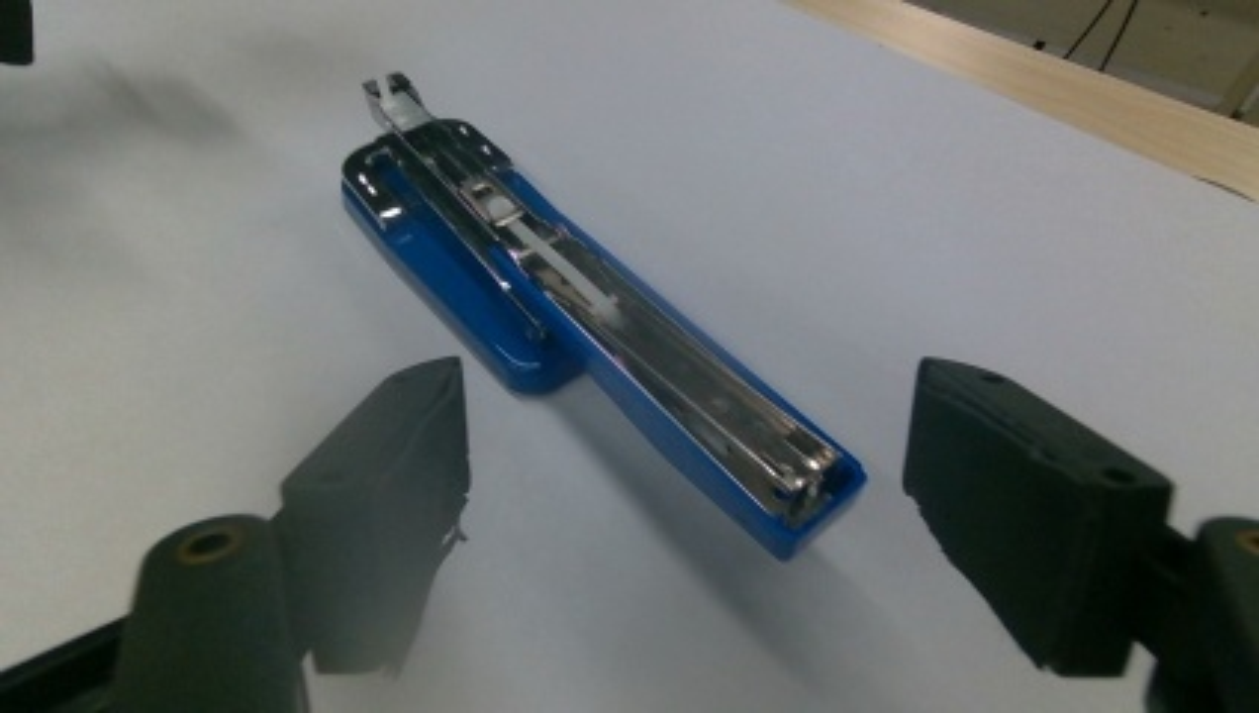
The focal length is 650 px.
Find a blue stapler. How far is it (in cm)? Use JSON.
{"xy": [547, 307], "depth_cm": 17.0}
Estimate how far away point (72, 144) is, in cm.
28.2
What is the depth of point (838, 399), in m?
0.183
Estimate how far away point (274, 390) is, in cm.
19.1
